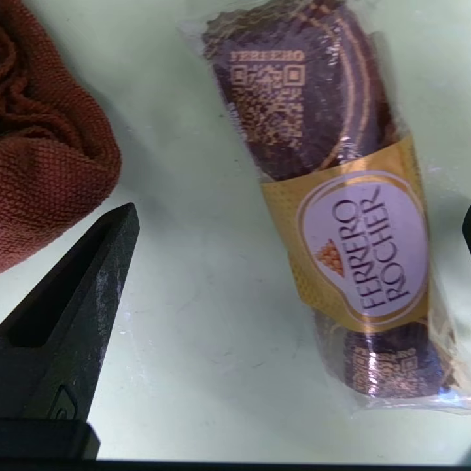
If the picture were mirrored horizontally, on which side of the pale oval label at (x=359, y=213) would the food packet at (x=286, y=51) show up, right or left?
(A) right
(B) left

(A) right

In a left-to-right scan of the image, is the pale oval label at (x=359, y=213) met after or before the midpoint?
(A) before
(B) after

(B) after

If the robot collected items in top-down order as shown in the photo, which of the food packet at (x=286, y=51) or the pale oval label at (x=359, y=213) would be collected later?
(A) the pale oval label
(B) the food packet

(A) the pale oval label

